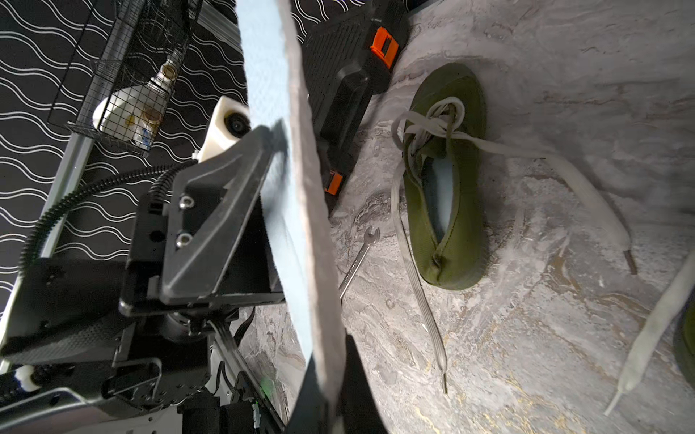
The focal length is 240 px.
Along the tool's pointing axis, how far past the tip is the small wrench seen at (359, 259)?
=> 25 cm
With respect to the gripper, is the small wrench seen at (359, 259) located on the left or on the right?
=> Right
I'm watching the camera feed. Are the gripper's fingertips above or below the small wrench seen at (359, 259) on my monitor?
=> Below
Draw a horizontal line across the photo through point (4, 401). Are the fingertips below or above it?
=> Above
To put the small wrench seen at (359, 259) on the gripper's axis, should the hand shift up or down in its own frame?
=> Down
